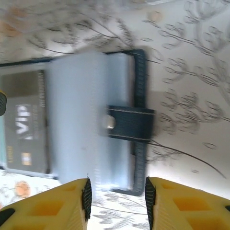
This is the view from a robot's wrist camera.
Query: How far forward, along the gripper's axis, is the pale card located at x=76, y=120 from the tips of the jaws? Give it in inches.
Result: 2.1 inches
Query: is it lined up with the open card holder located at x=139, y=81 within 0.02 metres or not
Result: no
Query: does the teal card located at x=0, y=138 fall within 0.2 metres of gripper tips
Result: yes
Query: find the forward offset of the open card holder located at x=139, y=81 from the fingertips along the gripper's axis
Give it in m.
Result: 0.058 metres
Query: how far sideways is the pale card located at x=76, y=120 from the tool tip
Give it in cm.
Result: 3.0 centimetres left
